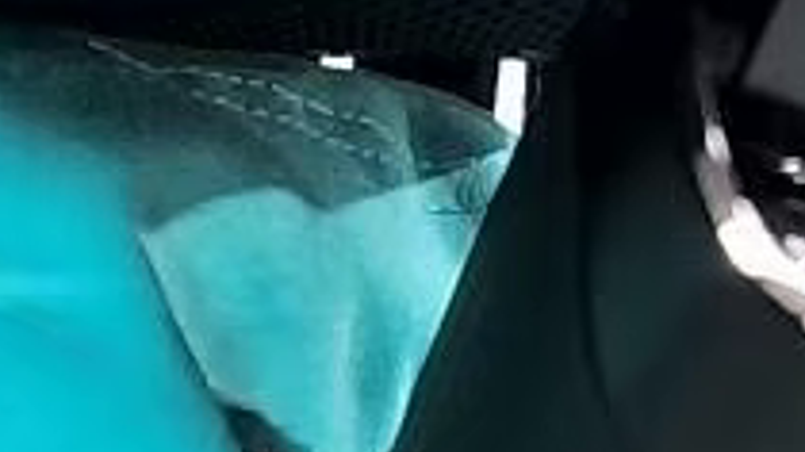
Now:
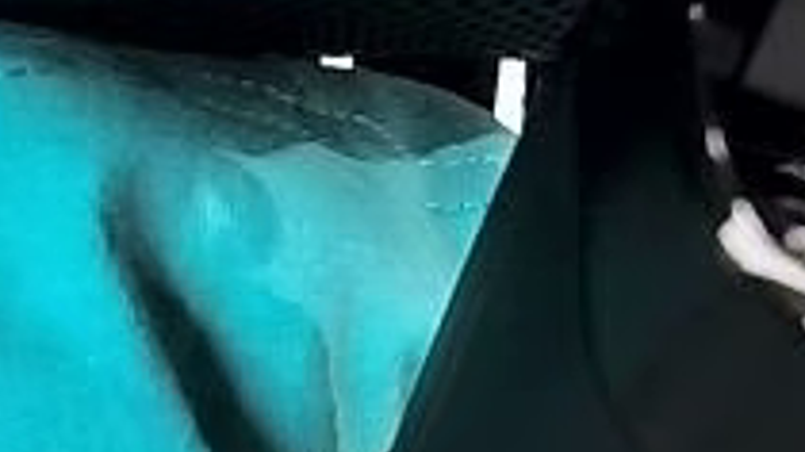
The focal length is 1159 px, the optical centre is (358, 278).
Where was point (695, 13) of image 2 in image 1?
on the gripper
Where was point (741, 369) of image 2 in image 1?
on the gripper
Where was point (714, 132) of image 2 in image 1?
on the gripper
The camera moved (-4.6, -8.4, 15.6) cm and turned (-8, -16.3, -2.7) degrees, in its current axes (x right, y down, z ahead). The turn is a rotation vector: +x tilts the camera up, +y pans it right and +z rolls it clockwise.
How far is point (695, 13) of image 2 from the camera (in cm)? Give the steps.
Match in image 1: it moves with the camera, so can't triangulate
Depth by eye ≈ 5.7 cm
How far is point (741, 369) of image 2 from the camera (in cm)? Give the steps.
Match in image 1: it moves with the camera, so can't triangulate
Depth by eye ≈ 5.4 cm
